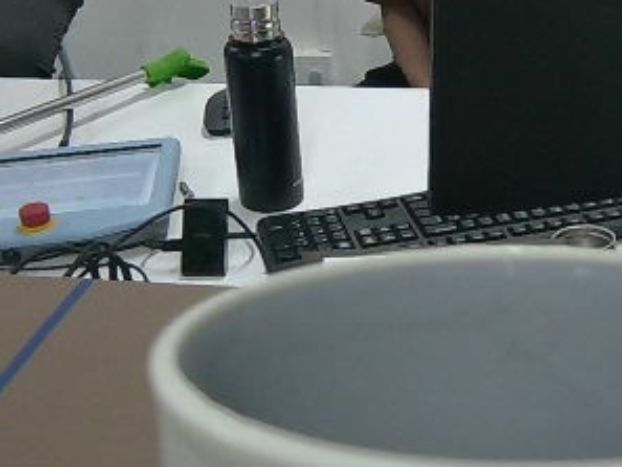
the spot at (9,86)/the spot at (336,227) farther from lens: the spot at (9,86)
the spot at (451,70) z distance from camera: 68 centimetres
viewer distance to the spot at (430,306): 16 centimetres
